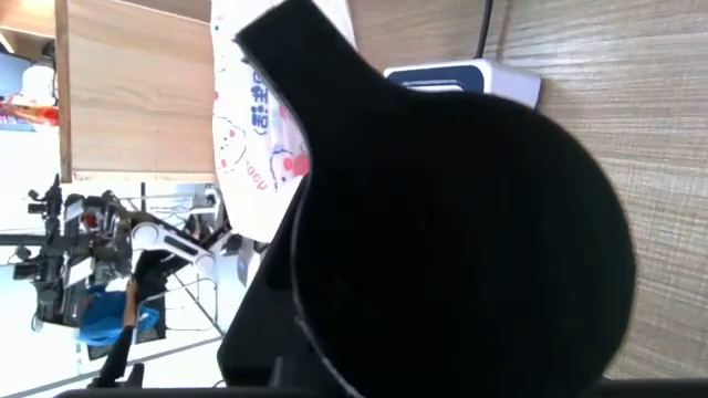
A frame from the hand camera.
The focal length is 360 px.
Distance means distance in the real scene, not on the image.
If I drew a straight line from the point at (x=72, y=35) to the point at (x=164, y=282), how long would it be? approx. 2326 millimeters
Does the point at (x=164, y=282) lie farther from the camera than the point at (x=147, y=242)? yes
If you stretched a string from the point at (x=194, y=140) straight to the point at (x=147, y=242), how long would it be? approx. 1118 millimeters
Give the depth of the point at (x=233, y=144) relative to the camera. approx. 452 millimeters
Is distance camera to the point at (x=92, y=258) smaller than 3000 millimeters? yes
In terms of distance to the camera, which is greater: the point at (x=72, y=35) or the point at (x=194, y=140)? the point at (x=194, y=140)
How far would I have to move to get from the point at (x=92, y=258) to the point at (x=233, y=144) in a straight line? approx. 1262 millimeters
